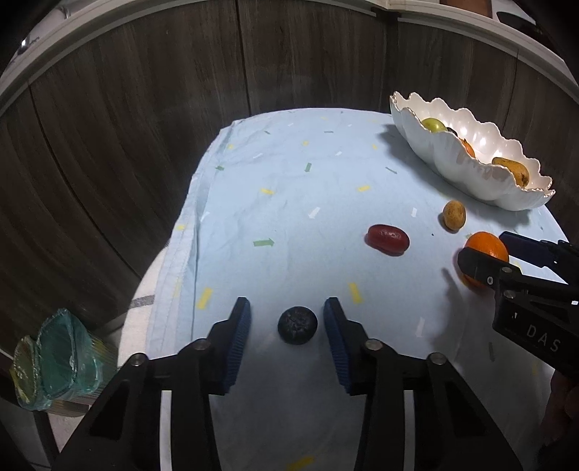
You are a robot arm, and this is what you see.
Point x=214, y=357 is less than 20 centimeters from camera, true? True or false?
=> true
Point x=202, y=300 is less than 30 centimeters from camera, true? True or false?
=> true
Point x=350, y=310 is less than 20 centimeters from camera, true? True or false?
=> true
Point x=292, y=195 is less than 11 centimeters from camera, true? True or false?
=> false
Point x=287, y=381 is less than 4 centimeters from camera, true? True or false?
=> false
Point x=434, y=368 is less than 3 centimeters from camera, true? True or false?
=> false
